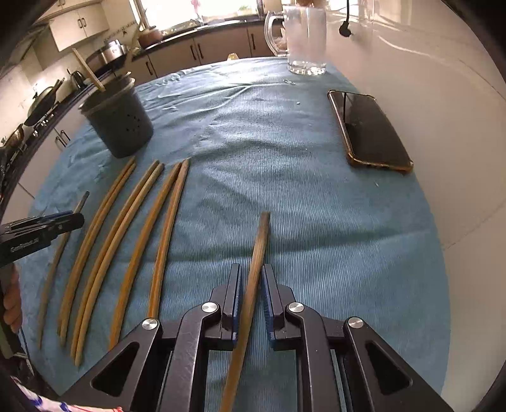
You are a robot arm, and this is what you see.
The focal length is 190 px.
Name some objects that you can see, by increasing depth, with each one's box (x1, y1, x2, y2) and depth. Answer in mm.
gray plastic utensil holder: [79, 76, 153, 158], 170 mm
black smartphone: [328, 90, 413, 173], 170 mm

